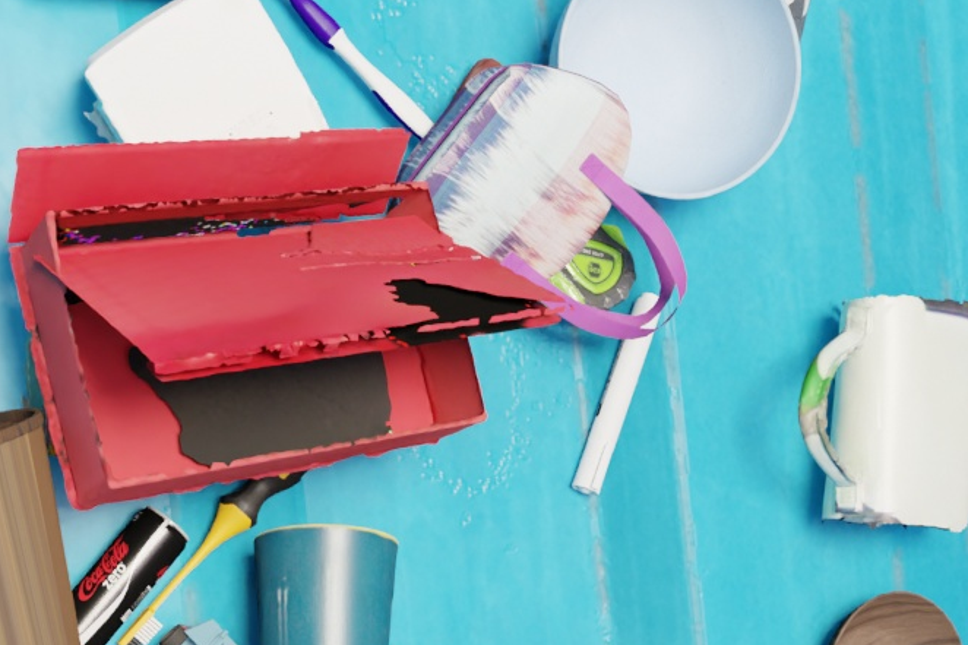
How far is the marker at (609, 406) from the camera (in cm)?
82.5
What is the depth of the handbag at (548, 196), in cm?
74.8
